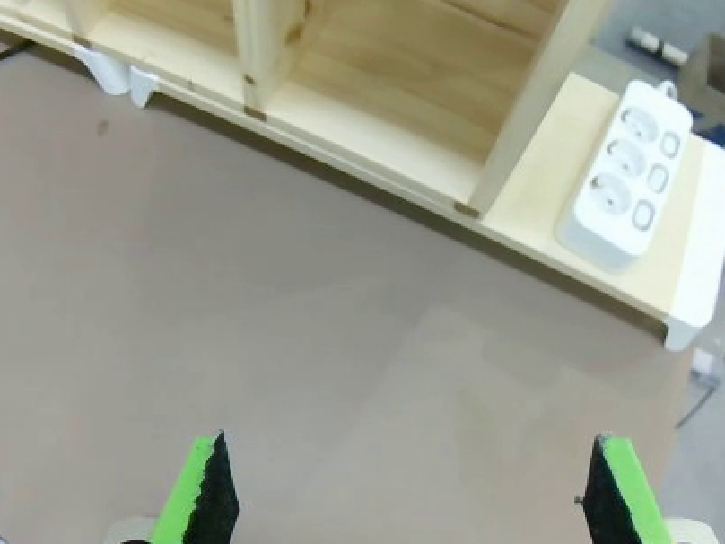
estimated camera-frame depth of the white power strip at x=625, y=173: 49.9 centimeters
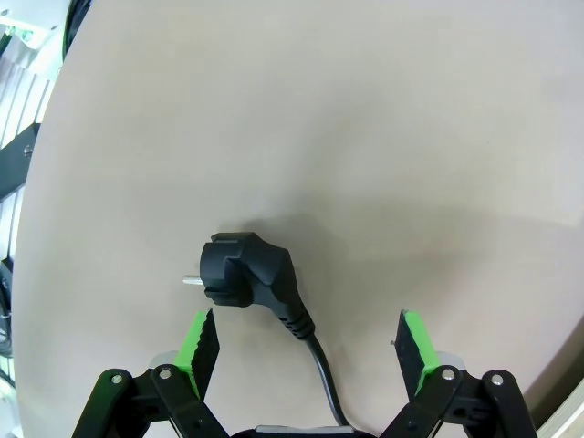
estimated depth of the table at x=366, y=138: 15.7 centimeters
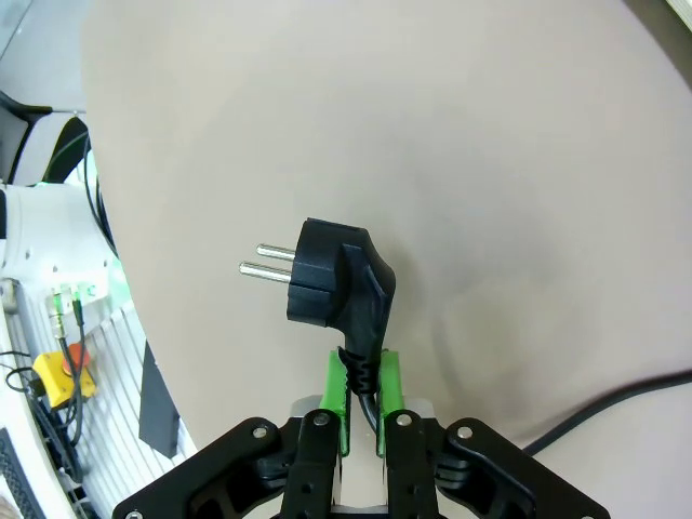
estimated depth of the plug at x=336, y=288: 11.3 centimeters
